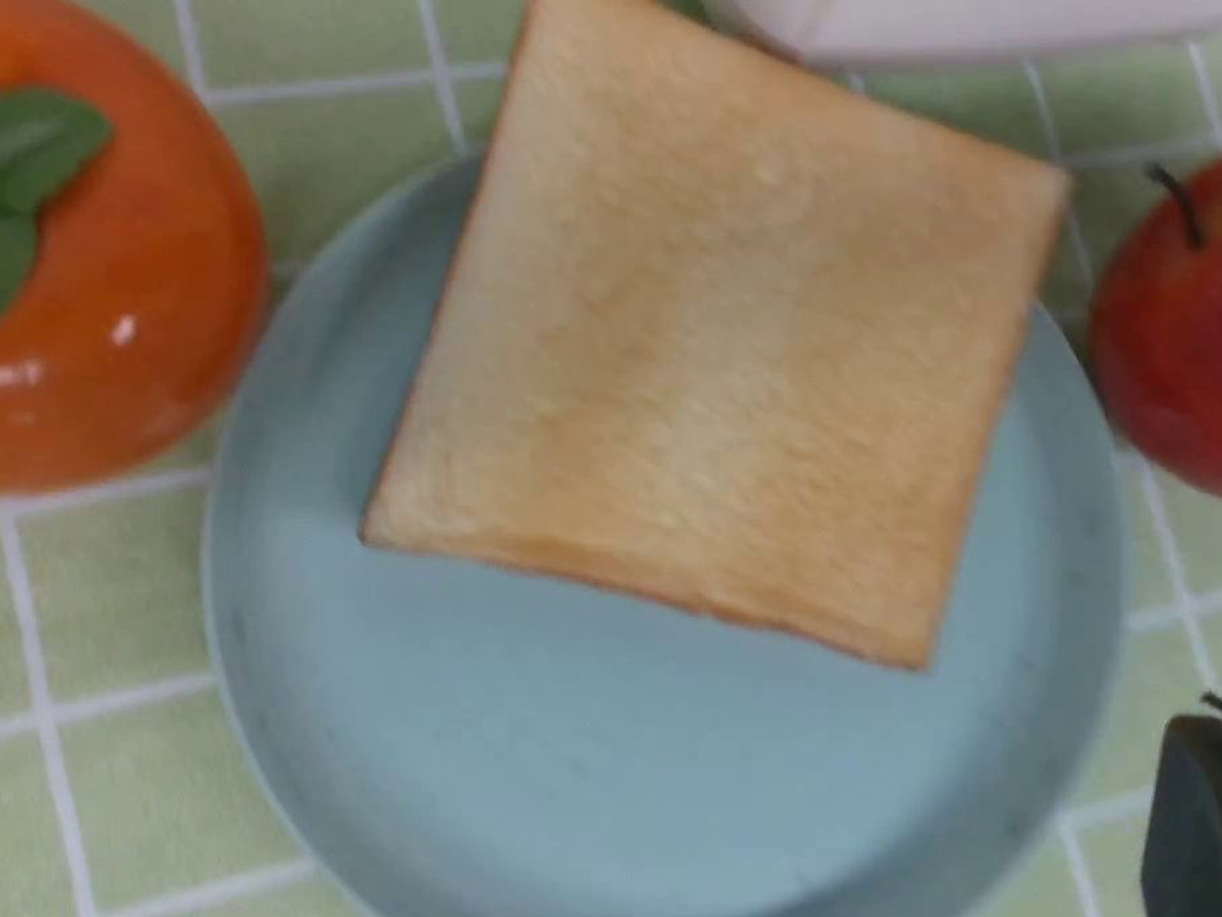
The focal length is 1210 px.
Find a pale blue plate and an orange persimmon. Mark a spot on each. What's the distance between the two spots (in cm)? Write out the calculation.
Pale blue plate: pixel (598, 779), depth ≈ 25.1 cm
Orange persimmon: pixel (86, 252), depth ≈ 18.9 cm
Difference across the image ≈ 12.0 cm
Depth difference = 25.1 − 18.9 = 6.2 cm
Total distance = √(difference across the image² + depth difference²) = √(12.0² + 6.2²) = 13.5 cm
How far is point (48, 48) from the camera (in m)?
0.20
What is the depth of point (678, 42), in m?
0.24
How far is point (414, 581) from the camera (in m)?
0.24
